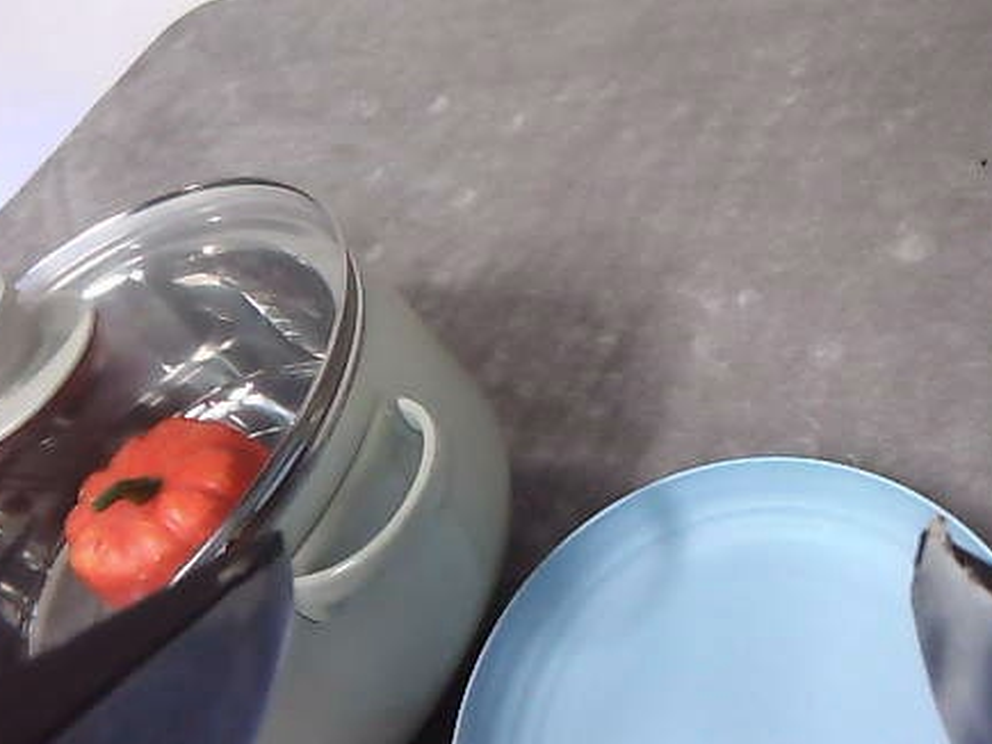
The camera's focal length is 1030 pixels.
1. Where does the blue plate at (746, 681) sit, left or right, with respect to the gripper?
Right for the blue plate.
2. Where does the pumpkin sit, left or right, with respect to the gripper?
Left for the pumpkin.
